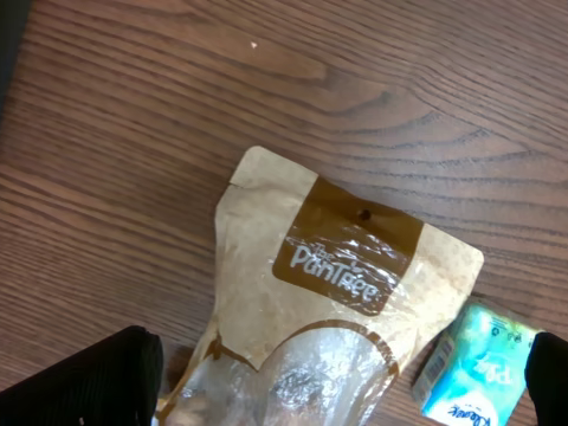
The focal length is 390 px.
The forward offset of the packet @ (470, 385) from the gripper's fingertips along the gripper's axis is 86 millimeters.
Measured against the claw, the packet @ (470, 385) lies right.
